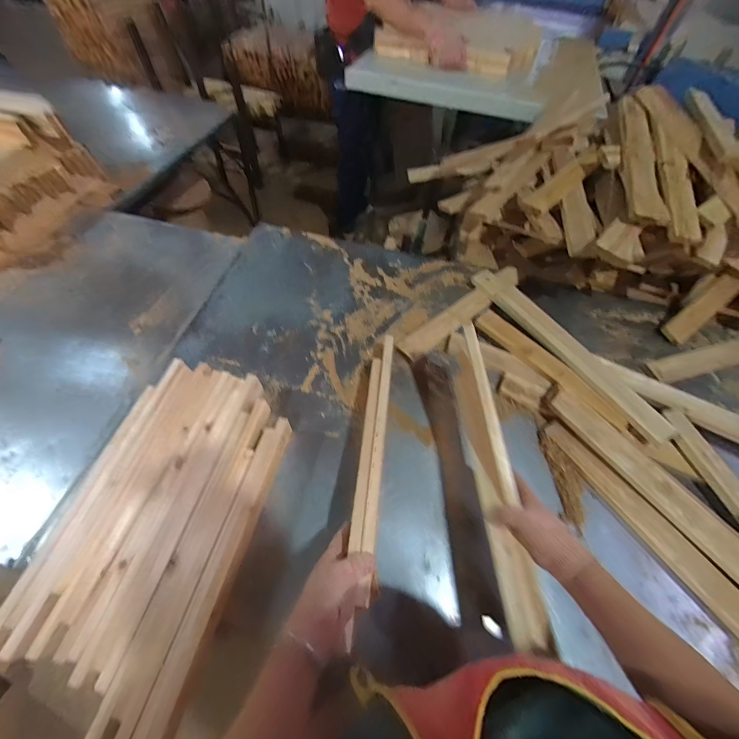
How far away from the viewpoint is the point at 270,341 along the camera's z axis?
0.845 m

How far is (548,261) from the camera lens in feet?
3.733

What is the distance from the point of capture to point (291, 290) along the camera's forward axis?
0.958m

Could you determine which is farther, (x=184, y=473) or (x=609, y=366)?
(x=609, y=366)

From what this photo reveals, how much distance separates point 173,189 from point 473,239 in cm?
166.2

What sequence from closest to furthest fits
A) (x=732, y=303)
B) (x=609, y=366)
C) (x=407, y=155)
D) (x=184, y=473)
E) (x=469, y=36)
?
(x=184, y=473)
(x=609, y=366)
(x=732, y=303)
(x=469, y=36)
(x=407, y=155)

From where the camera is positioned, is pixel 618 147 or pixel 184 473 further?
pixel 618 147

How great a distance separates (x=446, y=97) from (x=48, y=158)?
1518 millimetres

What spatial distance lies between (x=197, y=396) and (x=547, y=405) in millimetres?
792

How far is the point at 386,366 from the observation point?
750 millimetres

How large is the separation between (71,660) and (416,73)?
80.30 inches

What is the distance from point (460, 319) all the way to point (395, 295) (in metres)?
0.205

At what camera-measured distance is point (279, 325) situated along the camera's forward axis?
2.868ft

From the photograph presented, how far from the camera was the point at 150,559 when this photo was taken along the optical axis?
52.5 centimetres

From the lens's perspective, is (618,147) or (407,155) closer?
(618,147)

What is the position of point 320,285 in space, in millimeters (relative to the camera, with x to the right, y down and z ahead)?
(-151, -258, 983)

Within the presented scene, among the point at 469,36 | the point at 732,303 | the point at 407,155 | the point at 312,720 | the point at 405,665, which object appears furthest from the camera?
the point at 407,155

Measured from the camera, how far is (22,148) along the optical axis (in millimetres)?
946

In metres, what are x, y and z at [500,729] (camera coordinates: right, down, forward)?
(0.087, 0.240, 0.214)

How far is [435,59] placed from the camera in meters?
1.320

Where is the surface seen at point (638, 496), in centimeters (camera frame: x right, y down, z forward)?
(55.5, 26.1, 66.2)

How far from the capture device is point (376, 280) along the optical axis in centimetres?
99.7

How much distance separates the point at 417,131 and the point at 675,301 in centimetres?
159.6
